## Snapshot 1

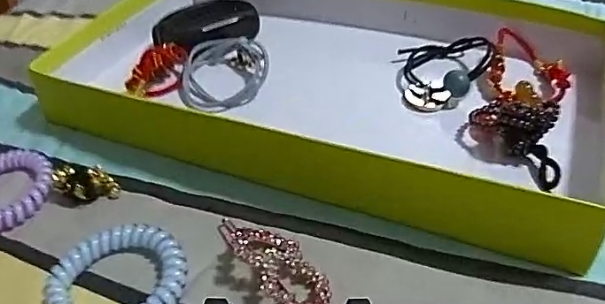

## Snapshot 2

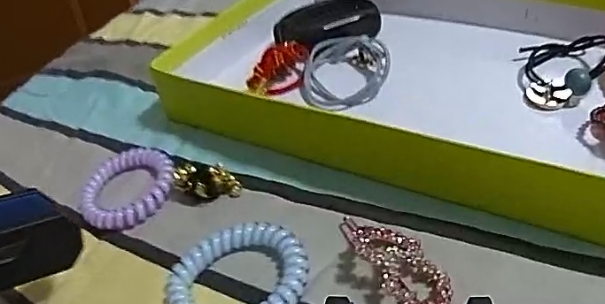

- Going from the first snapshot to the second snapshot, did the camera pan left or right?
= left
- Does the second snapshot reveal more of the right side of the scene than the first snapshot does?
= no
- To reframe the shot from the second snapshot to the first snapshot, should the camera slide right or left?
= right
